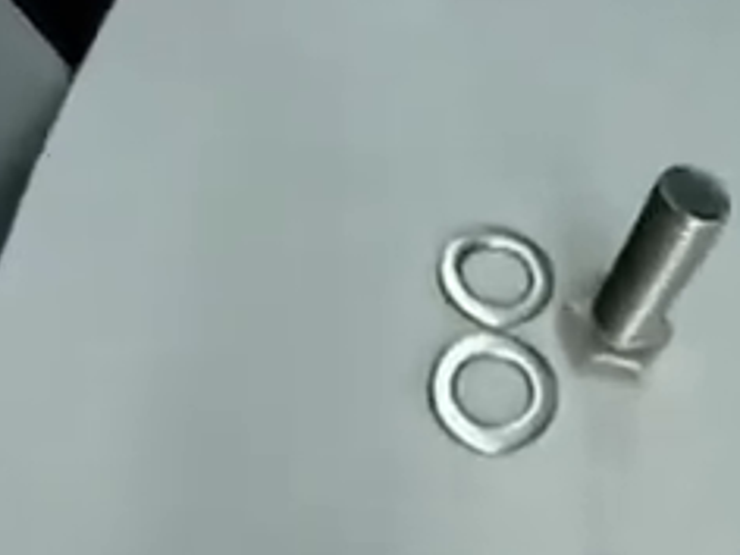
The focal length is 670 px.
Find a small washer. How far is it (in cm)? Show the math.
Location: (490, 243)
Edges: (440, 280), (550, 280)
Apparent size = 550 - 440 = 110 px
Real size: about 3.5 cm
Distance = focal length * real size / apparent size = 670 * 3.5 / 110 = 21.3 cm
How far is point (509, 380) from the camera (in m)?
0.18
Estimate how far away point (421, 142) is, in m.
0.23
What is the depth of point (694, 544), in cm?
15.9
